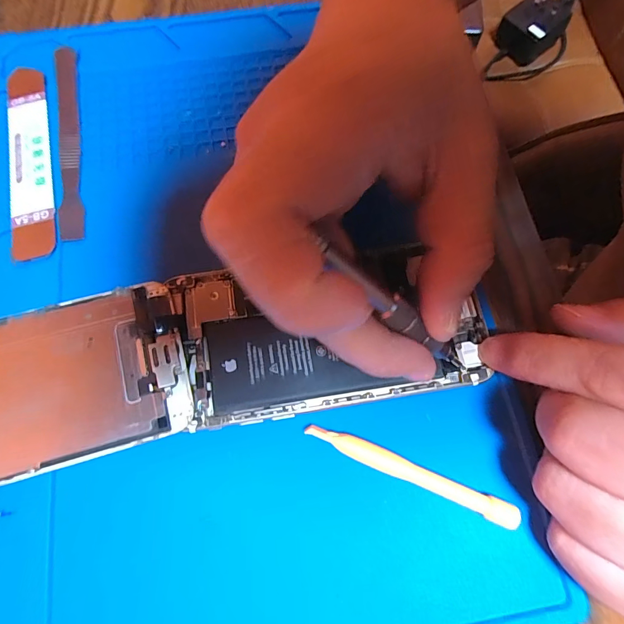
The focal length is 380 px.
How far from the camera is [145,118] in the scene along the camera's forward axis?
0.668 ft

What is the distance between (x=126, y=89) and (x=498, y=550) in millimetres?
282

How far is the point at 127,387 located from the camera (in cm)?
14.9

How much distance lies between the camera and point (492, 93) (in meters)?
0.613

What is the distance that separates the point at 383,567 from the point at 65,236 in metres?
0.199

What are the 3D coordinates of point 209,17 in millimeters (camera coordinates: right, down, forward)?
(-61, -173, 225)

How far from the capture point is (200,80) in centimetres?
21.2

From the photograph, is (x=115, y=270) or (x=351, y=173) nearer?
(x=351, y=173)

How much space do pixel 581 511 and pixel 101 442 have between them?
0.539 feet

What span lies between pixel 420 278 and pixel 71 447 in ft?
0.457

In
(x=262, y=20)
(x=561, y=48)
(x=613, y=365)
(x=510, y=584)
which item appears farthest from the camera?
(x=561, y=48)

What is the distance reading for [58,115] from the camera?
0.663ft

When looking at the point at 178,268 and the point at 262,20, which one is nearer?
the point at 178,268

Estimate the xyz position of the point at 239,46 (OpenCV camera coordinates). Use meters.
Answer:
(-0.041, -0.152, 0.219)

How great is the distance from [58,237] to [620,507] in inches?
9.29

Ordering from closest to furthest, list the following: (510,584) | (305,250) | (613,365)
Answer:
(305,250) → (613,365) → (510,584)

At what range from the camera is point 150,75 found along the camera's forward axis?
213 mm

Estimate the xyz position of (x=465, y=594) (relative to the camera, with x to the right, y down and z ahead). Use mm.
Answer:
(57, 104, 141)

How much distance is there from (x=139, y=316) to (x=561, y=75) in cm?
77.2

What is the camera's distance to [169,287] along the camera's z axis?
166 millimetres

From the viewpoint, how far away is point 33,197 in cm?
18.3

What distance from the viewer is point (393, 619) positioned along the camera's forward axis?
0.451 feet

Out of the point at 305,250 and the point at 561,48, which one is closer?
the point at 305,250
